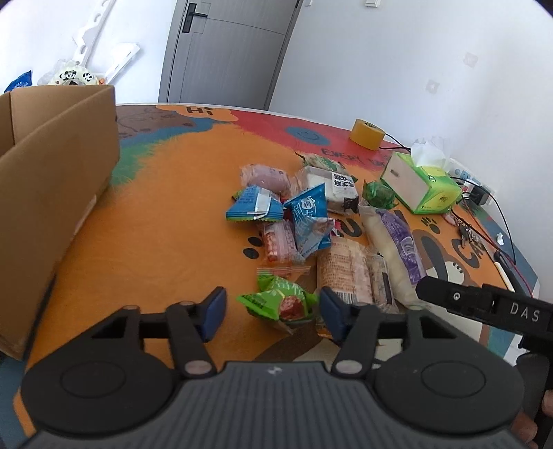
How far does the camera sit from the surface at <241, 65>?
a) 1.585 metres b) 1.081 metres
a)
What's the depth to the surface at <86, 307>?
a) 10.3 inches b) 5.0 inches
b)
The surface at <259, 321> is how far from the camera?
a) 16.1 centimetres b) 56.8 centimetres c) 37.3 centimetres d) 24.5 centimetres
a)
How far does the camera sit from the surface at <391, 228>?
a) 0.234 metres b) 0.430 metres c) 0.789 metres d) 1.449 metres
a)
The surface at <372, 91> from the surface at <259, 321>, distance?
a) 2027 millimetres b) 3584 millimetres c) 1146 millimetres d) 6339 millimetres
c)
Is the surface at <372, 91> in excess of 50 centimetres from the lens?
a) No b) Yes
b)
